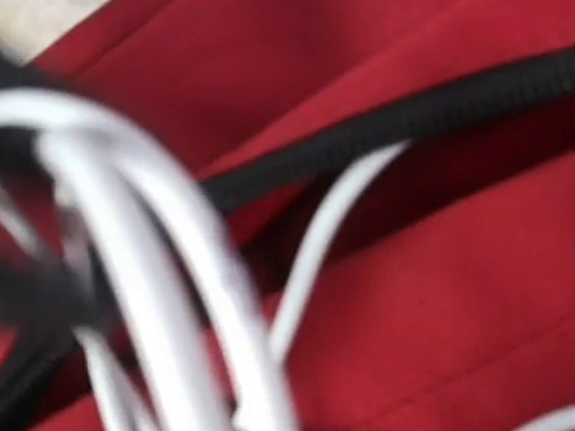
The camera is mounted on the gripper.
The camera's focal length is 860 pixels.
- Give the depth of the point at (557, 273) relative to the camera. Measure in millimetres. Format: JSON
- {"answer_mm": 135}
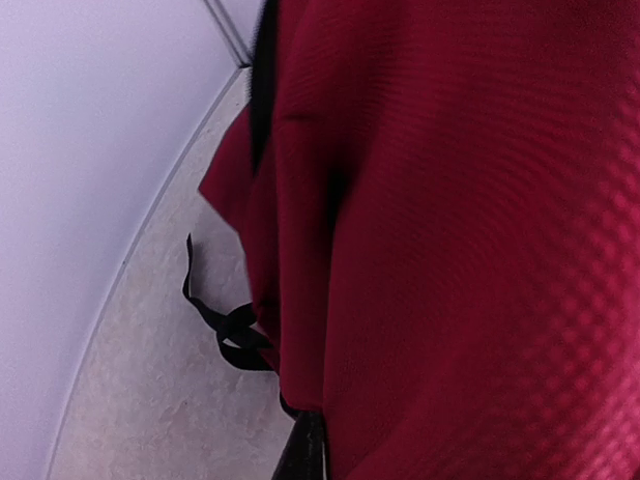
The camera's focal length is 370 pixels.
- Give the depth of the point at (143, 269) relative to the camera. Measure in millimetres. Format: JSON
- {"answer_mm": 519}
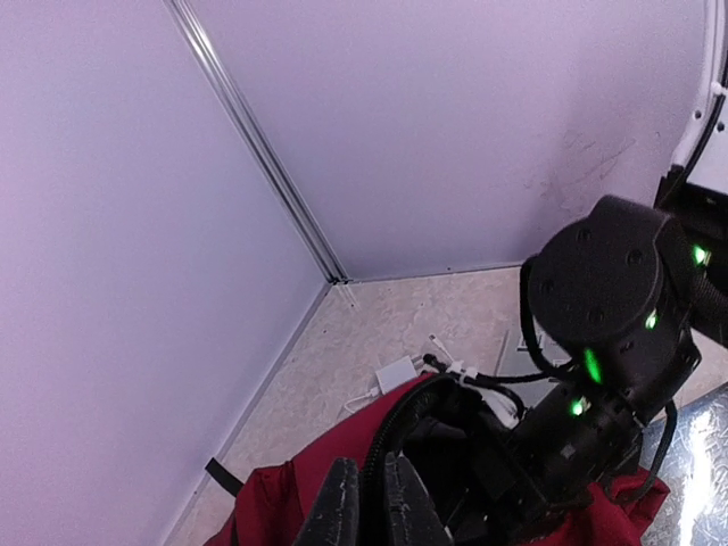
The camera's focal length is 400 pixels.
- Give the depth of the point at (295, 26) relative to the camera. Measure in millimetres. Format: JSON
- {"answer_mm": 556}
